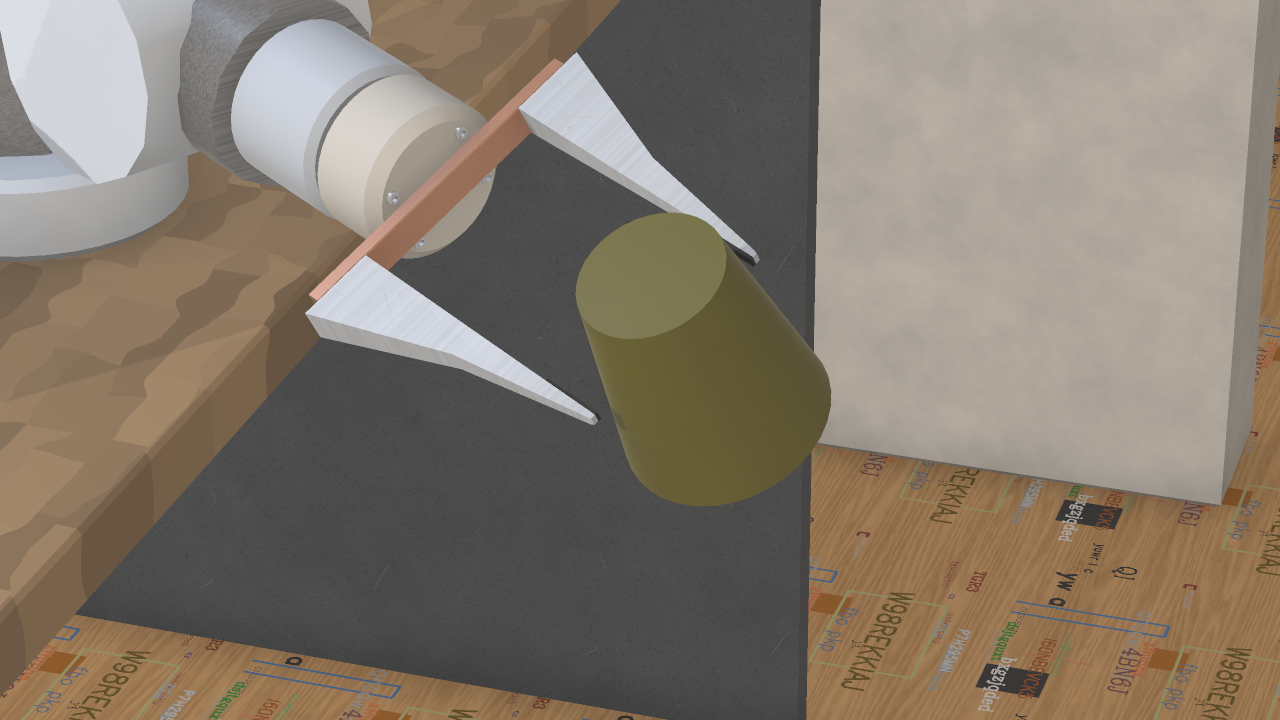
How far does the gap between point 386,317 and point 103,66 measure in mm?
170

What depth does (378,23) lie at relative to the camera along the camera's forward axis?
5.705 ft

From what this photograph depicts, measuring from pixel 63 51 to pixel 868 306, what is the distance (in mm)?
1249

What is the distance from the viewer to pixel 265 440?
2.385 meters

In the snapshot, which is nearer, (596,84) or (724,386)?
(724,386)

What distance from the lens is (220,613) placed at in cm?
245.6

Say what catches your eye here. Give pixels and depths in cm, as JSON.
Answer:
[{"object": "cup", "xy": [698, 363], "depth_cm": 124.5}]

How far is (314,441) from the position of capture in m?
2.373

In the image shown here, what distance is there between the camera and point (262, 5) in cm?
140.2

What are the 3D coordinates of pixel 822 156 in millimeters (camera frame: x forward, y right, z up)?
(2588, 122, 136)

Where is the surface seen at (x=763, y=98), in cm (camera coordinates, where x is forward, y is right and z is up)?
(217.2, 6.9, 14.6)

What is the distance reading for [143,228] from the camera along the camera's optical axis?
1538 millimetres

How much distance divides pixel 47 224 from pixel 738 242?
34.1cm

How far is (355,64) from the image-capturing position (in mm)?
1377

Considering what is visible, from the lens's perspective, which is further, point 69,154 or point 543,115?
point 69,154

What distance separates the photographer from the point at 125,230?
1531 millimetres

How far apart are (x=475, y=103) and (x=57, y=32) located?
0.884ft

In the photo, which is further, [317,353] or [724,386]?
[317,353]
